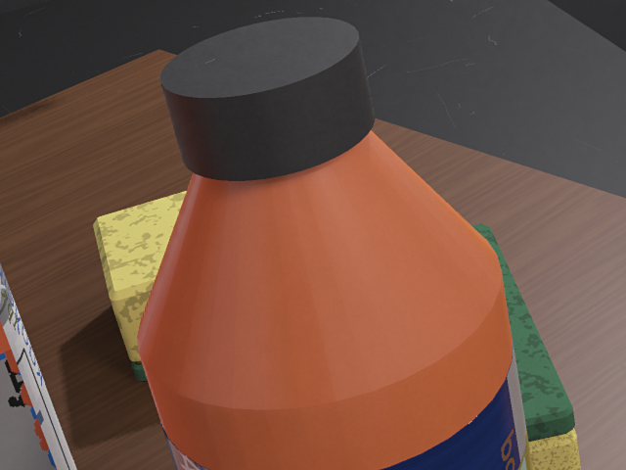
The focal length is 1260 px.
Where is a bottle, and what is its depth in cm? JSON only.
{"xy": [318, 278], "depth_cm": 17.9}
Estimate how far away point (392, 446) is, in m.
0.183
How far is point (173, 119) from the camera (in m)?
0.183
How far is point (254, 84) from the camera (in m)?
0.174
